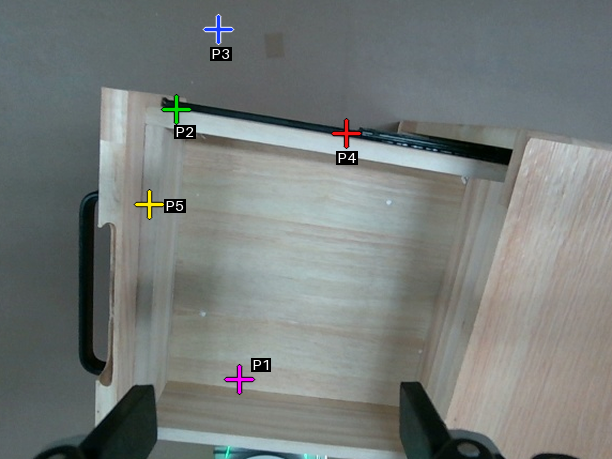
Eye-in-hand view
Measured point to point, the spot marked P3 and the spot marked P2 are 28.9 cm apart.
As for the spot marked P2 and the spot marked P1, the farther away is the spot marked P1.
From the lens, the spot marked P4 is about 32.8 cm away.
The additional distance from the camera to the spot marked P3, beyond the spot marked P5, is 22.6 cm.
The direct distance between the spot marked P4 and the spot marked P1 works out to 27.4 cm.
